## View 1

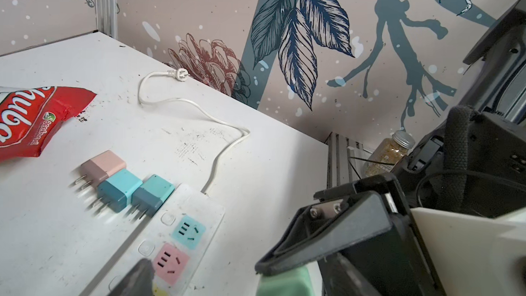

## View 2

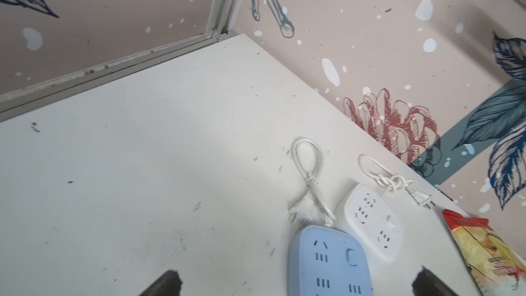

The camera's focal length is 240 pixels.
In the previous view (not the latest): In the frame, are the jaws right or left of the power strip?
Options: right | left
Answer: right
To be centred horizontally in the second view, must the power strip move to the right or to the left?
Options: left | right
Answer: left
